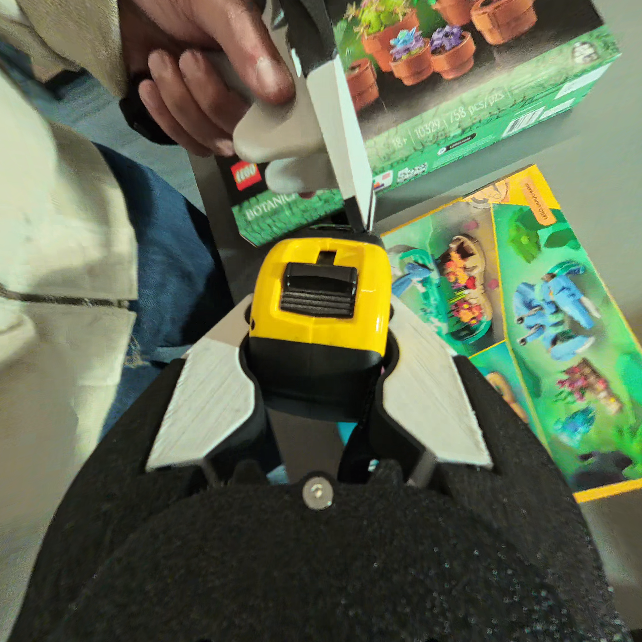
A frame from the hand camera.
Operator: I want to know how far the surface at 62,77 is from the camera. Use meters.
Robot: 1.348 m
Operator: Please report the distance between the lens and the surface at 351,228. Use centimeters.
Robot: 12.0 cm
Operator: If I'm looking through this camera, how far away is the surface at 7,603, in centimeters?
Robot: 15.0 cm
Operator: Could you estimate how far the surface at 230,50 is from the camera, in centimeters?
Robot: 12.1 cm
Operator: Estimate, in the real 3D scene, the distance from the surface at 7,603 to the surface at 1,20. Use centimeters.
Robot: 32.6 cm
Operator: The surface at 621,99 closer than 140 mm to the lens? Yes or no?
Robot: No
